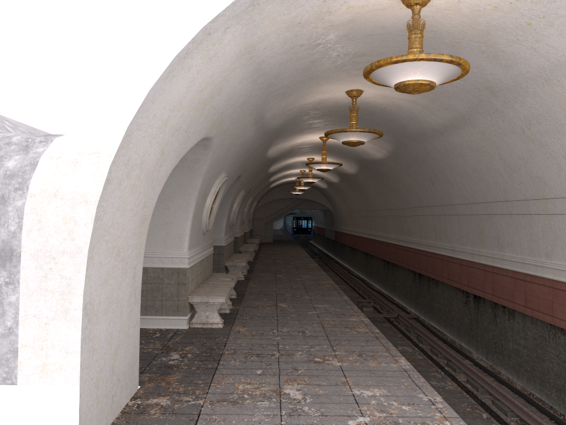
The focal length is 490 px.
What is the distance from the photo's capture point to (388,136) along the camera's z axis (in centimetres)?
1140

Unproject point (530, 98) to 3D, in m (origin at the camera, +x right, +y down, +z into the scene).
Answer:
(3.11, -1.43, 6.16)

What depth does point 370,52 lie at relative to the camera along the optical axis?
254 inches

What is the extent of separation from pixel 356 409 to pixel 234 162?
610 centimetres

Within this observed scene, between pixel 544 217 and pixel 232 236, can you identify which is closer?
pixel 544 217

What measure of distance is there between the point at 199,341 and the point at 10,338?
2590mm

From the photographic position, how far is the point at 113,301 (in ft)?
13.9

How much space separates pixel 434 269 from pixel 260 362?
7861 millimetres

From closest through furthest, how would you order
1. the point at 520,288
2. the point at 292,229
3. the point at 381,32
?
the point at 381,32
the point at 520,288
the point at 292,229

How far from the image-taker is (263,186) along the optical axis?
23.5 metres

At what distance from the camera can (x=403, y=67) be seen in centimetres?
448

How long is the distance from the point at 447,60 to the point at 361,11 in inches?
47.3

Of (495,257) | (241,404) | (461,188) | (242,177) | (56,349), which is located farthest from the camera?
(242,177)

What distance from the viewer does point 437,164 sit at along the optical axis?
10.7m

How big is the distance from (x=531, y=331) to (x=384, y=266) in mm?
10631

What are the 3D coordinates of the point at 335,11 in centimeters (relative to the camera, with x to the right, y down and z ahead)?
(52, -200, 488)

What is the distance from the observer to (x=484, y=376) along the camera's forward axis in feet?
29.6

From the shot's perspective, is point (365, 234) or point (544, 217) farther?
point (365, 234)

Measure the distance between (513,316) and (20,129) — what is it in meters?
10.0

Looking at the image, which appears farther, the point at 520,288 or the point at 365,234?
the point at 365,234

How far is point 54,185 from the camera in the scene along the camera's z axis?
17.5 feet

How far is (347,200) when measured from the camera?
81.5 feet

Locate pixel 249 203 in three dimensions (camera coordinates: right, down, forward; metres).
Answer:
(-1.44, -0.39, 21.14)
